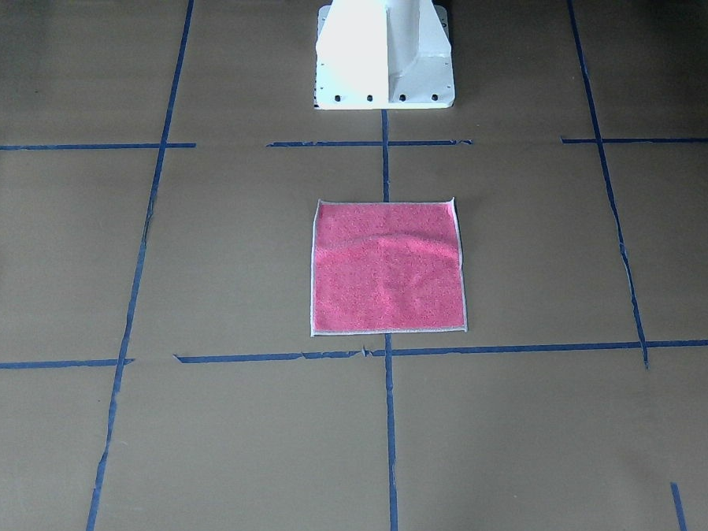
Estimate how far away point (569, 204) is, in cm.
96.2
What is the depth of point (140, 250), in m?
0.886
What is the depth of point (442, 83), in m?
1.048
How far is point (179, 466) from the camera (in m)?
0.755
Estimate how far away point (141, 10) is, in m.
1.110
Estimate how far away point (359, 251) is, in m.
0.897
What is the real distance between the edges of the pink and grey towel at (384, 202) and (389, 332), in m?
0.234
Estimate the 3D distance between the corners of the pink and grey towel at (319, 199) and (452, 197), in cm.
23.0
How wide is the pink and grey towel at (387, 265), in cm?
24.5
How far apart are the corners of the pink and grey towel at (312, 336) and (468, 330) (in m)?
0.243
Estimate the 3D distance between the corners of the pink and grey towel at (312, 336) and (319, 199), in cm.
24.7
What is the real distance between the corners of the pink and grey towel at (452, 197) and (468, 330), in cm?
24.3
